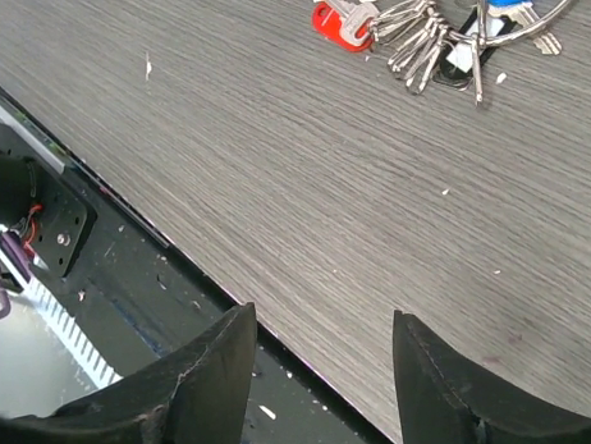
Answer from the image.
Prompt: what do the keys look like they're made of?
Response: They look like metal, some with coloured plastic covers.

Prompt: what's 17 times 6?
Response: 17 times 6 is 102.

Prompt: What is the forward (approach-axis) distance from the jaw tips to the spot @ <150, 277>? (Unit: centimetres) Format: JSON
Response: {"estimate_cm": 15.3}

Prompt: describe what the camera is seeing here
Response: A bunch of keys on a ring lies on a grey wood-grain surface, with a dark frame and some hardware at the left and two black gripper fingers at the bottom.

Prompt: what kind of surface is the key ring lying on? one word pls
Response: Table

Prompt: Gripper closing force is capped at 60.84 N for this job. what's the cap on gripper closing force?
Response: 60.84 N

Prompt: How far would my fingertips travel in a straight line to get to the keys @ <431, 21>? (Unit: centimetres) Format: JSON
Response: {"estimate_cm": 19.7}

